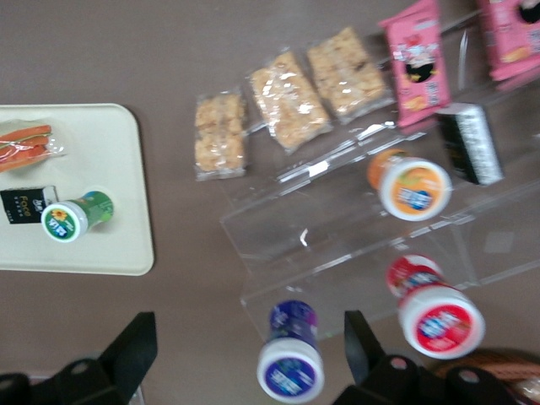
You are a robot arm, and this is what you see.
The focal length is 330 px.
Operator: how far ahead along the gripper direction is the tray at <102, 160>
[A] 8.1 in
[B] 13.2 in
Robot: [B]
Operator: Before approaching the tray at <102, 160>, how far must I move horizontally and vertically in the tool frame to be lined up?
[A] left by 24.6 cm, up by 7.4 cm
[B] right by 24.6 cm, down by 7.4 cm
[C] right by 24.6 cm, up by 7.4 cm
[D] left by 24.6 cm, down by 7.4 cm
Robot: [A]
